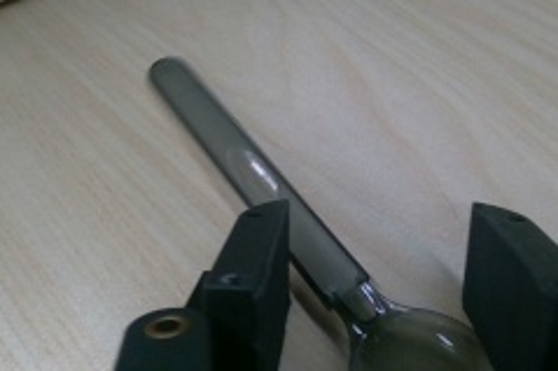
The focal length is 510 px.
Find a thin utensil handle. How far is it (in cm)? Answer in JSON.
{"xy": [330, 269], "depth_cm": 10.9}
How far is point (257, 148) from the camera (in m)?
0.127
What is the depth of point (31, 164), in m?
0.126
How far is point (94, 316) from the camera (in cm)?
10.9
